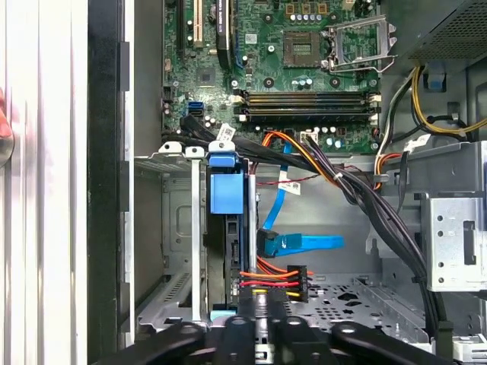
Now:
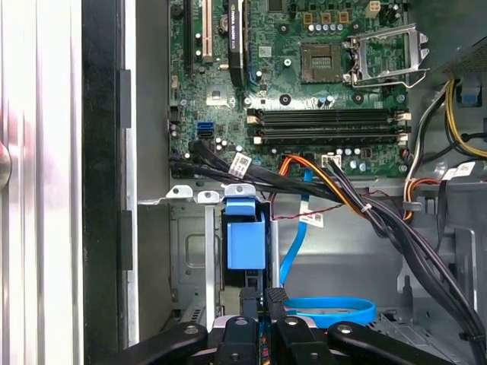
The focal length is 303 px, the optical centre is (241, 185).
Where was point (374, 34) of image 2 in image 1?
[349, 24]
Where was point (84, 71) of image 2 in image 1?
[89, 41]
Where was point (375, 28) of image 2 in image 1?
[351, 19]
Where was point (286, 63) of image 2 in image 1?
[270, 49]
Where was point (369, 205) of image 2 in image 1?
[340, 174]
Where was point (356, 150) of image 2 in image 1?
[332, 129]
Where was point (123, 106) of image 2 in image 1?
[123, 72]
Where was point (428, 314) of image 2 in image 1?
[394, 275]
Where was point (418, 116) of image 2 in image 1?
[389, 99]
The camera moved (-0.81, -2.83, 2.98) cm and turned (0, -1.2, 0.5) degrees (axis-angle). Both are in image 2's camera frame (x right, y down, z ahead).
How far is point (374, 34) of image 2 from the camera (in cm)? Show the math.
Match in image 1: (349, 24)
Lens distortion: small
Without the rotation = (349, 24) rotated by (0, 1.2, -0.5) degrees = (355, 22)
Shift in x = 355 - 374 = -19 px
Pixels from centre = 355 - 241 = 114 px
Depth = (focal length · move right - pixels from centre · move ahead) / shift = (303 · (-0.81) - 114 · 2.98) / (-19) = (-245.43 - 339.72) / (-19) = -585.15 / (-19) = 30.8 cm
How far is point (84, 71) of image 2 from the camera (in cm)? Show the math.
Match in image 1: (89, 41)
Lens distortion: small
Without the rotation = (89, 41) rotated by (0, 1.2, -0.5) degrees = (96, 44)
Shift in y = 44 - 71 = -27 px
Pixels from centre = 44 - 185 = -141 px
Depth = (focal length · move down - pixels from centre · move ahead) / shift = (303 · (-2.83) - (-141) · 2.98) / (-27) = (-857.49 - (-420.18)) / (-27) = -437.31 / (-27) = 16.2 cm
